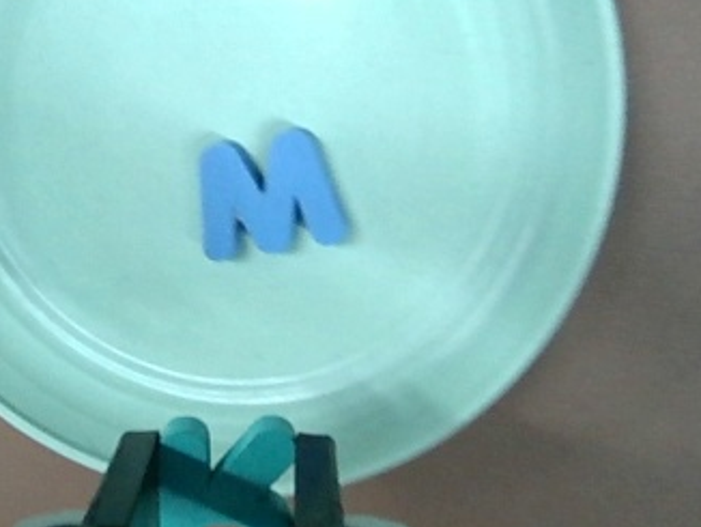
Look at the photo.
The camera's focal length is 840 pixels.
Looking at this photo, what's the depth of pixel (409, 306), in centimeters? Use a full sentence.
Pixel (409, 306) lies at roughly 22.2 cm from the camera.
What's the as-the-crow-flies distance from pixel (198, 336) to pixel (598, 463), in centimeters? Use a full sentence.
The vector from pixel (198, 336) to pixel (598, 463) has a length of 11.5 cm.
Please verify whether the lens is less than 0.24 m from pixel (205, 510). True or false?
true
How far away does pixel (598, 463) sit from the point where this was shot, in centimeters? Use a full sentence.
Pixel (598, 463) is at a depth of 23.8 cm.
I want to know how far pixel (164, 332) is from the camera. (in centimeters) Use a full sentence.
The estimated depth of pixel (164, 332) from the camera is 23.5 cm.
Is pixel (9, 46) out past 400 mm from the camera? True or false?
false
